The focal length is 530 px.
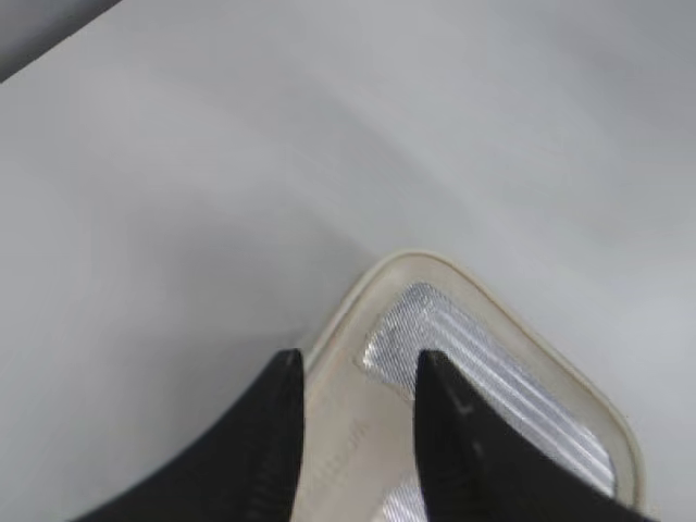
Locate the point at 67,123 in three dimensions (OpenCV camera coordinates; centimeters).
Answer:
(-18.1, -7.7, 34.8)

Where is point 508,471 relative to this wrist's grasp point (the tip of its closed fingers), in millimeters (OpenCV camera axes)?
(19, -1, -48)

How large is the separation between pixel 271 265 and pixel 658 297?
286 mm

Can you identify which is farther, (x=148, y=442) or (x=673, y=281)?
(x=673, y=281)

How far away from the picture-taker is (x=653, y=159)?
43.8cm

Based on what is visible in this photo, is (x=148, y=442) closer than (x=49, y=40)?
Yes

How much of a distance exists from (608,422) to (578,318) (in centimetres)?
18.0

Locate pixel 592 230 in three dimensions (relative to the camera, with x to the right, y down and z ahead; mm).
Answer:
(184, -10, 406)

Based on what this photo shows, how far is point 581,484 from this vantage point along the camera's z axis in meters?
0.071

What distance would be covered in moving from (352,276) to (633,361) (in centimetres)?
20.9

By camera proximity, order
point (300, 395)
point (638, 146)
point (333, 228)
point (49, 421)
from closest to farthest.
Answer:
point (300, 395)
point (49, 421)
point (333, 228)
point (638, 146)

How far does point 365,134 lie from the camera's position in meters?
0.391

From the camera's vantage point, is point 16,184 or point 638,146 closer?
point 16,184

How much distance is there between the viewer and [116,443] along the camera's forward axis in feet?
0.985

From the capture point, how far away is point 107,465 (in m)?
0.296

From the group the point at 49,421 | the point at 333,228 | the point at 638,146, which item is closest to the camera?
the point at 49,421

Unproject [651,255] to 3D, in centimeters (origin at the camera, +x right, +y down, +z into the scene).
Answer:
(23.1, 0.9, 41.1)

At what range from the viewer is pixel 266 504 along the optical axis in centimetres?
7.7

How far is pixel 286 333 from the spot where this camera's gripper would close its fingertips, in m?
0.221

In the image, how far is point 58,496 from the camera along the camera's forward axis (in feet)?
0.942

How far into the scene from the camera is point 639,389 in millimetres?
375

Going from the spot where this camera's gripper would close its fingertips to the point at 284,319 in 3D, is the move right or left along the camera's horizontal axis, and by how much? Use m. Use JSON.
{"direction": "left", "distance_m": 0.043}

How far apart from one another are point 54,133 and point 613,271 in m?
0.398

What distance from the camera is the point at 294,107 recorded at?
1.264ft

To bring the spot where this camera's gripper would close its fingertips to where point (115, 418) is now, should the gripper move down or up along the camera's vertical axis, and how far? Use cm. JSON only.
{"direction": "down", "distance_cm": 6.7}

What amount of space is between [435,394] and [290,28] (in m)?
0.365

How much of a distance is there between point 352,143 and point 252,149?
0.235ft
